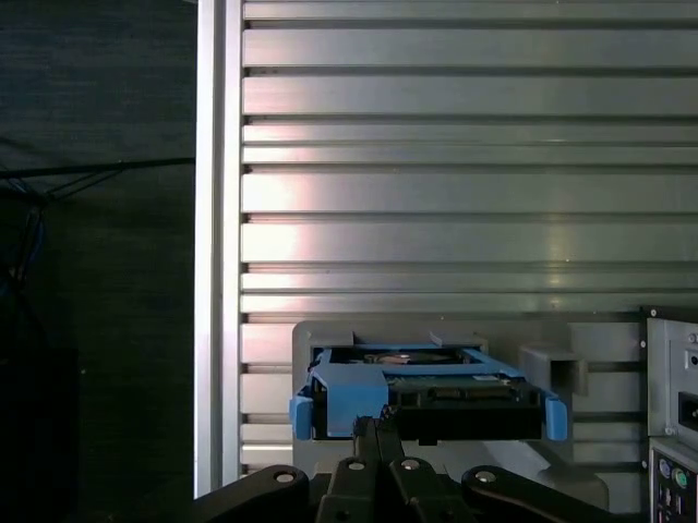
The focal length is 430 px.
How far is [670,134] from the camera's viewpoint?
345mm

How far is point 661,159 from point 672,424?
20.7cm

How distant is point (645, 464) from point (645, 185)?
22.0 cm

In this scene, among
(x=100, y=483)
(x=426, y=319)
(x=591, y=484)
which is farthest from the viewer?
(x=100, y=483)

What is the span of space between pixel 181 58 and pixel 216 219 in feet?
3.54

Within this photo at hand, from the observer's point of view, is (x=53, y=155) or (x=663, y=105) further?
(x=53, y=155)

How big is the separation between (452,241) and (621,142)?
6.29 inches

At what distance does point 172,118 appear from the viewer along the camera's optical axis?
46.95 inches

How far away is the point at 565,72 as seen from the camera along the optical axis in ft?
1.14

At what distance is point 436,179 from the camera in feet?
1.13

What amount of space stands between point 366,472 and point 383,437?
0.03 meters

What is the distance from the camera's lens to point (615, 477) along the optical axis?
0.34 m

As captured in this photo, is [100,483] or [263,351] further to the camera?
[100,483]

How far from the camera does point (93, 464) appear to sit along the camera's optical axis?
3.747 feet

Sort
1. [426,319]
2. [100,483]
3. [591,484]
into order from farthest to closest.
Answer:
[100,483] > [426,319] > [591,484]

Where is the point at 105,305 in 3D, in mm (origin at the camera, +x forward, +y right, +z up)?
(1160, -655, -103)

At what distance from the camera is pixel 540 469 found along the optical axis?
21.2cm

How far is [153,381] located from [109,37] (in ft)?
3.20

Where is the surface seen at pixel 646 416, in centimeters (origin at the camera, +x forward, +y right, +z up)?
(33.9, 23.7, -11.8)

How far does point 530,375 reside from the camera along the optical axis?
31.5 cm

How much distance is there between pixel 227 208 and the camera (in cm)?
34.6

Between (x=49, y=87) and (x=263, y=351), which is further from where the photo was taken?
(x=49, y=87)

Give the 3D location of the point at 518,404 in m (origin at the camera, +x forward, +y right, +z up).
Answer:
(0.187, 0.074, -0.060)
